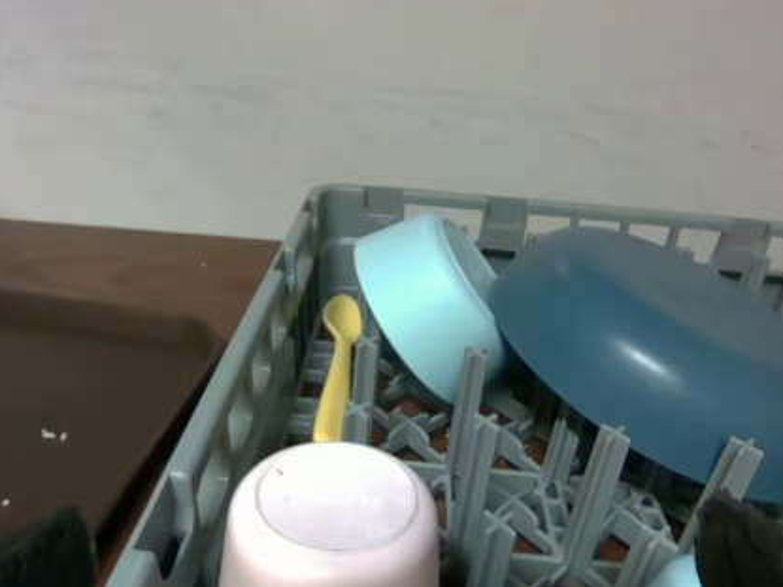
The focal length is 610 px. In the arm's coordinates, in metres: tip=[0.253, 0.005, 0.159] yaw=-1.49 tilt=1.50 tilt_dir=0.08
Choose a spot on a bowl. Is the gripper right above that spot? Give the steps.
Bowl: pixel (663, 352)
Spot straight below the gripper: below the picture
Gap right in the picture: about 0.128 m
Gap up in the picture: about 0.170 m
Picture right, in the arm's axes = (cos(yaw), sin(yaw)) = (cos(-1.49), sin(-1.49)) = (0.081, -0.997)
Picture up, in the arm's axes = (-sin(yaw), cos(yaw)) = (0.997, 0.081)
Move = gap right * picture right + gap up * picture up = 0.128 * (0.081, -0.997) + 0.170 * (0.997, 0.081) = (0.180, -0.114) m
New position = tip + move = (0.253, 0.005) + (0.180, -0.114) = (0.433, -0.109) m
Length of the move = sqrt(0.180^2 + (-0.114)^2) = 0.213 m
Lined up (within 0.02 m)? 0.213 >= 0.02, so no
